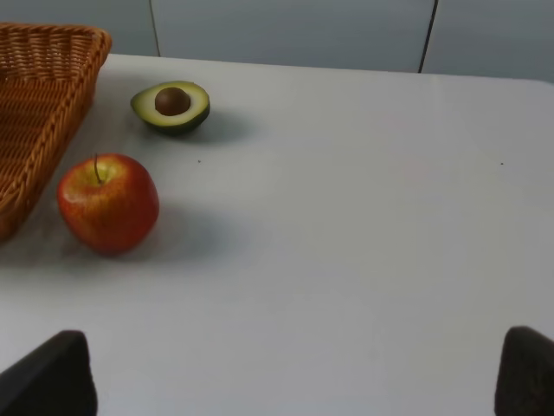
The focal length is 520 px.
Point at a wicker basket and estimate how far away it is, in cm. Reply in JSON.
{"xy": [50, 64], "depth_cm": 60.9}
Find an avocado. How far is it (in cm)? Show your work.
Pixel: (174, 107)
Opposite edges: (140, 117), (209, 97)
Apparent size = sqrt((209 - 140)**2 + (117 - 97)**2) = 72 px
True size ~ 7.5 cm
Distance from the camera = focal length * true size / apparent size = 520 * 7.5 / 72 = 54.2 cm
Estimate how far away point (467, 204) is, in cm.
50.7
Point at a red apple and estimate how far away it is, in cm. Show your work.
Pixel: (108, 204)
Opposite edges: (88, 160), (132, 248)
Apparent size = sqrt((132 - 88)**2 + (248 - 160)**2) = 98 px
True size ~ 8.3 cm
Distance from the camera = focal length * true size / apparent size = 520 * 8.3 / 98 = 44.0 cm
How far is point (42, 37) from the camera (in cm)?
59.6
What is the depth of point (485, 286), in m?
0.444
